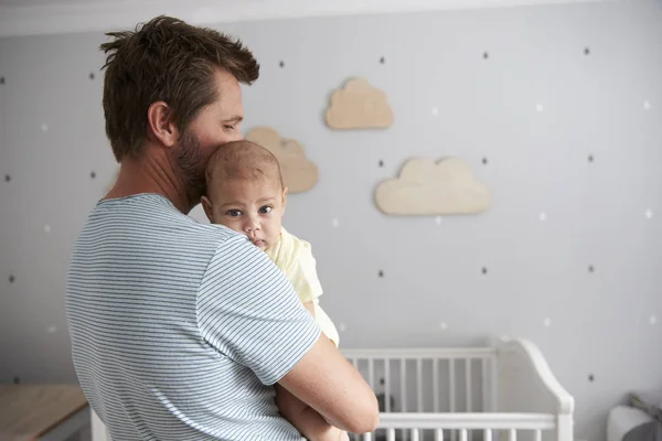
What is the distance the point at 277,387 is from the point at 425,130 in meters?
1.62

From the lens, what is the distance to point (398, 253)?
2291 mm

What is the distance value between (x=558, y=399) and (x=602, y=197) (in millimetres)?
943

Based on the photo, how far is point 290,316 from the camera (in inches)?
27.6

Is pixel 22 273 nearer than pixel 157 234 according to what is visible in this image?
No

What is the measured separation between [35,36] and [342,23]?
1.22 metres

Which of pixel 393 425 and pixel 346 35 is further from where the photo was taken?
pixel 346 35

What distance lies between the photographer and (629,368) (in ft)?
7.36

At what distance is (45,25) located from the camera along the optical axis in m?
2.37

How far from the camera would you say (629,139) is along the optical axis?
2.22 metres

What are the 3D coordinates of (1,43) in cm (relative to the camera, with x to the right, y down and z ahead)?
(-131, -70, 240)

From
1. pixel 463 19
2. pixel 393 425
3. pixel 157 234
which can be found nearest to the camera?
pixel 157 234

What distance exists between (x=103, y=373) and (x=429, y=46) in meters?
1.83

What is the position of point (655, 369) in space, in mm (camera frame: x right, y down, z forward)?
(1201, 552, 2230)

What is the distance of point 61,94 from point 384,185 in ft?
4.36

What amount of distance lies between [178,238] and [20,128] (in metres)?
2.04

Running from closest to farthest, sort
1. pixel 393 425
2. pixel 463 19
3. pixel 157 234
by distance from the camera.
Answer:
pixel 157 234
pixel 393 425
pixel 463 19

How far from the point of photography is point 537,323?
2268mm

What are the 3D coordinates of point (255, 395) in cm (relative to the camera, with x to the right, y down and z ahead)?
(-10, 22, 76)

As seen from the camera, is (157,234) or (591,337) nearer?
(157,234)

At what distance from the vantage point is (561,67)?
2227 millimetres

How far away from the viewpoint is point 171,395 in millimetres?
715

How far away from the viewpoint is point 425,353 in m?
2.24
